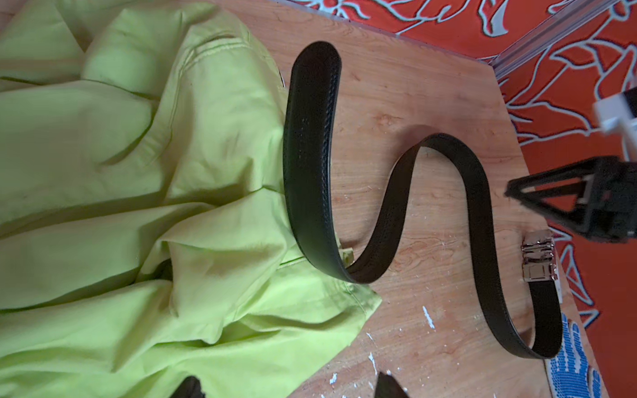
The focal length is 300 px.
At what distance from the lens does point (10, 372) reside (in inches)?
5.25

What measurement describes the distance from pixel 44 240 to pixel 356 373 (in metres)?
0.288

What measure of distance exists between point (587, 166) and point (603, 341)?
0.457 meters

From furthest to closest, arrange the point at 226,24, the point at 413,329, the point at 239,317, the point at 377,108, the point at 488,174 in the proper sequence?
the point at 488,174
the point at 377,108
the point at 413,329
the point at 239,317
the point at 226,24

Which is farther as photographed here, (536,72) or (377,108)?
(536,72)

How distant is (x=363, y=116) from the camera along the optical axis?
1.440ft

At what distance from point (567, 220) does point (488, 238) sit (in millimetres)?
132

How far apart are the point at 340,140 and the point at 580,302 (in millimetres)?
589

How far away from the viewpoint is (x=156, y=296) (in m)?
0.173

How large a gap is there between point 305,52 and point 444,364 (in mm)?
366

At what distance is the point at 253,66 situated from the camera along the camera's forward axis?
0.197 meters

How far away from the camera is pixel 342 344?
27.0 centimetres

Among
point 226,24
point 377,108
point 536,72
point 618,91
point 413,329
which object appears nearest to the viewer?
point 226,24

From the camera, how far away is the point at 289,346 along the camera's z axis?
0.243 m

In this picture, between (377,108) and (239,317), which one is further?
(377,108)

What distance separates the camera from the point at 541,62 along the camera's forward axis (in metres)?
0.698

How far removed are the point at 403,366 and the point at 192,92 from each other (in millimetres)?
334

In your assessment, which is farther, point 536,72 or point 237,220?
point 536,72

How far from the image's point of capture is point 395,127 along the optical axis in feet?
1.542

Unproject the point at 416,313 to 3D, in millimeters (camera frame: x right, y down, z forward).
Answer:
(117, 131, 378)

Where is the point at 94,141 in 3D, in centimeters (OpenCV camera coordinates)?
(-14.1, -3.4, 17.8)

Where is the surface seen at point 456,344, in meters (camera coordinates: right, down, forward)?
(0.171, 0.173, 0.397)

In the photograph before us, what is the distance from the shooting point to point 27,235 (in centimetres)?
13.8
